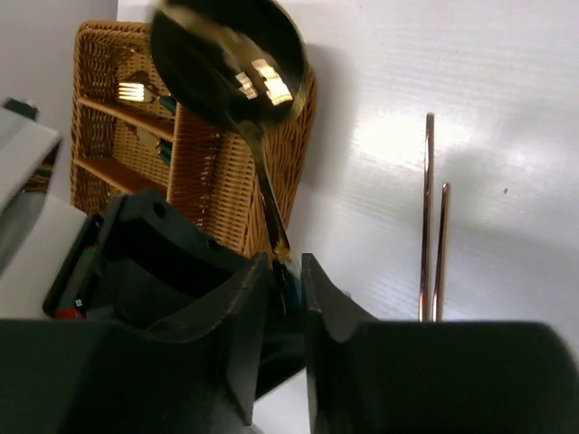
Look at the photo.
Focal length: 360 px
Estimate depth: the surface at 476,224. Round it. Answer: Estimated at 24 centimetres.
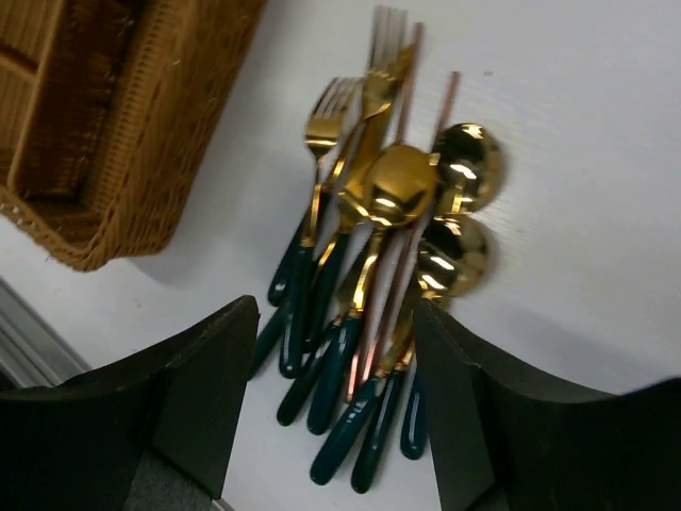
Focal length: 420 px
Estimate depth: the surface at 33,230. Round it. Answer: Estimated at 30 centimetres.
